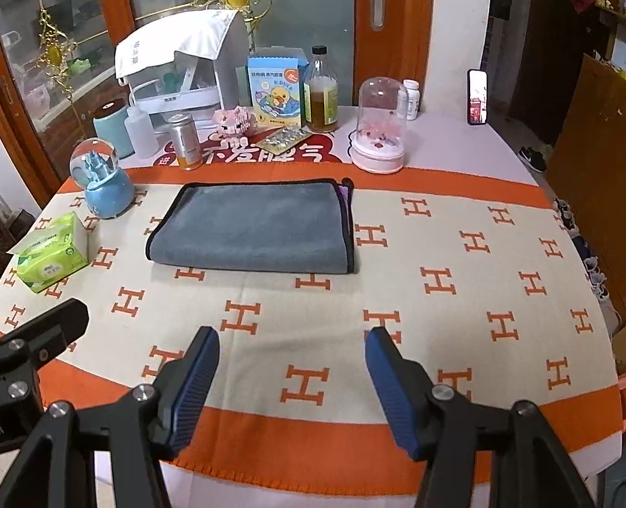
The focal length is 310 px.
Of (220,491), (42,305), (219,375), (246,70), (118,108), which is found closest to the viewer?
(220,491)

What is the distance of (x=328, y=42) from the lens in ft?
2.308

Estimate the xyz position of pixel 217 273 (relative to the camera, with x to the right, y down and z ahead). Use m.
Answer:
(-0.132, 0.028, 0.411)

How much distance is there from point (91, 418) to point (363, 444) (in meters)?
0.283

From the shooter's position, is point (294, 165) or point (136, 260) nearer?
point (136, 260)

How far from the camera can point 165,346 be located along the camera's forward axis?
339 mm

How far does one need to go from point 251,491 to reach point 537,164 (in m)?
2.735

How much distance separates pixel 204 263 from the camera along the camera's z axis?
40.5 centimetres

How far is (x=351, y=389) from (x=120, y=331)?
0.309m

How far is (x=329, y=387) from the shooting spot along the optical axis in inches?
12.36

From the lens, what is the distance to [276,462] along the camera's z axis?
25.9 centimetres

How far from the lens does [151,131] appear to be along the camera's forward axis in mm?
599

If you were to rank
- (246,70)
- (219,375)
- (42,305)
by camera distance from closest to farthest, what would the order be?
(219,375), (42,305), (246,70)

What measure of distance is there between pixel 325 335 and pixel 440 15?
0.786 meters

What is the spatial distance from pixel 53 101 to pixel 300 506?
1.715 m

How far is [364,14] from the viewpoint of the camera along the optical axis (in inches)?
23.04

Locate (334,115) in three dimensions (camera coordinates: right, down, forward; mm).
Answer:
(51, -309, 633)

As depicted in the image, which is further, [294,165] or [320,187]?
[294,165]

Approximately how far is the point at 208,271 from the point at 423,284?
0.982 feet

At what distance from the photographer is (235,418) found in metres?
0.288

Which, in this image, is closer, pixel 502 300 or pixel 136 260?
pixel 502 300

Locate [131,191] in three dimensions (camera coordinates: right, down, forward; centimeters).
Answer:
(-34.4, -12.0, 50.0)

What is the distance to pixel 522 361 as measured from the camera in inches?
12.47
